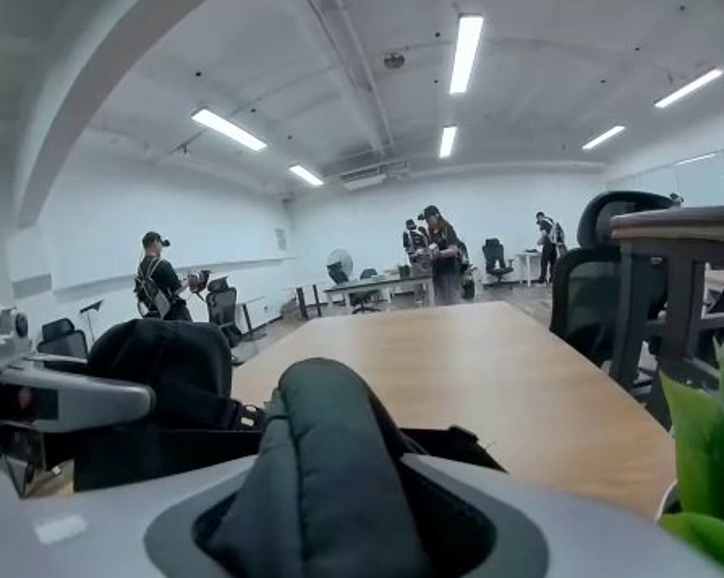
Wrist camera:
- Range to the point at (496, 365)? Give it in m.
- approx. 0.42 meters
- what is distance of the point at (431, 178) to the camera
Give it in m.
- approx. 5.70 meters
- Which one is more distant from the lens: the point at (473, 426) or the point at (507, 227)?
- the point at (507, 227)
